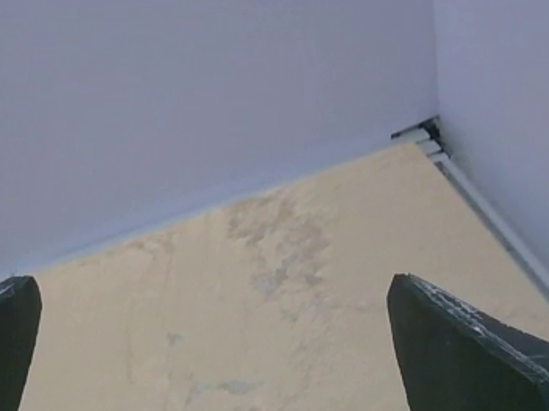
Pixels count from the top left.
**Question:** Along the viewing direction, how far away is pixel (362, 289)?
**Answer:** ~24.4 inches

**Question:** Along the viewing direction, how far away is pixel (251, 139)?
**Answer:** ~29.9 inches

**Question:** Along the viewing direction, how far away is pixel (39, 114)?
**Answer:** ~26.3 inches

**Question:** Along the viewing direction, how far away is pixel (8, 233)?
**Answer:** ~29.4 inches

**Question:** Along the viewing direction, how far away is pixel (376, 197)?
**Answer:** ~28.1 inches

